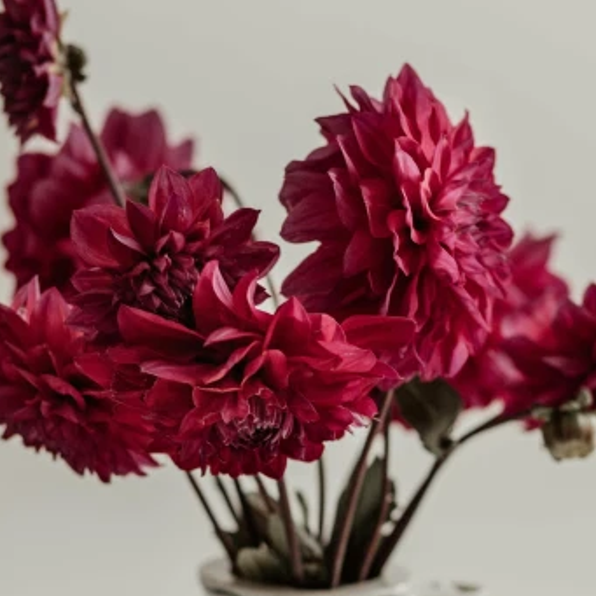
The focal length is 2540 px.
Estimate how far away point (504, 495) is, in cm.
130.8
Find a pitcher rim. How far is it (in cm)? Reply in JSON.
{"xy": [301, 595], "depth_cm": 97.0}
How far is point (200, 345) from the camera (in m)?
0.819
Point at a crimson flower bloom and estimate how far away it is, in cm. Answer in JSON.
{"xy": [402, 222], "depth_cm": 84.4}
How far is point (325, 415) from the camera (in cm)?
81.9
